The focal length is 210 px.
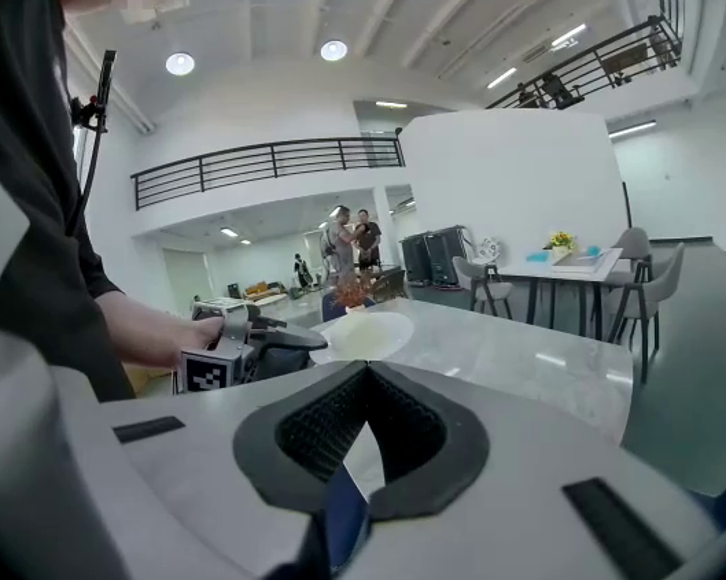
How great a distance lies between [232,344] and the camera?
215mm

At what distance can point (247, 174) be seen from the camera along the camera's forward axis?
136.05 inches

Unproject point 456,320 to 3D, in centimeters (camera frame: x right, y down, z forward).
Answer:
(37.9, 13.0, 80.7)

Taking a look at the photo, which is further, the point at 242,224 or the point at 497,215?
the point at 242,224

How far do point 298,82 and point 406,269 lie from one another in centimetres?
516.4

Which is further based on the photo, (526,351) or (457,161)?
(457,161)

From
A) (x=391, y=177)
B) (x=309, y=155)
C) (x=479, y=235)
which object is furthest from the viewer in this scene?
(x=391, y=177)

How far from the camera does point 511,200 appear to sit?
8.204ft

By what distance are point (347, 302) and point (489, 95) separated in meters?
8.465

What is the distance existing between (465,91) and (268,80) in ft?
21.044

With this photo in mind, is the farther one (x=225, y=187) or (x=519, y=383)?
(x=225, y=187)

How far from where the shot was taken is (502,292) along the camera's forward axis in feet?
5.386

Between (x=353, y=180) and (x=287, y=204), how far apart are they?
61.85 inches

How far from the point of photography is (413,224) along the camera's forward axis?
630.3 centimetres

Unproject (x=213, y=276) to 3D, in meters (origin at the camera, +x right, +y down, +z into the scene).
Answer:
(-5.491, -0.366, 6.714)

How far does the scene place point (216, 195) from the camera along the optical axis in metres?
3.277

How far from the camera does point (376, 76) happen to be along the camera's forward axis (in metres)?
3.851

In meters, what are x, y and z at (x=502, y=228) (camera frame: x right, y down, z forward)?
(2.201, -0.917, 2.769)

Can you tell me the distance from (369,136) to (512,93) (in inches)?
150.79

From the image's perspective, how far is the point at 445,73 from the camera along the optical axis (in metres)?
4.117

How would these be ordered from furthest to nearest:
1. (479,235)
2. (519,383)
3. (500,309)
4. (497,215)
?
1. (479,235)
2. (497,215)
3. (500,309)
4. (519,383)

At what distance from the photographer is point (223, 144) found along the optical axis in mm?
3155

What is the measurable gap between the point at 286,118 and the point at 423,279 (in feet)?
15.069
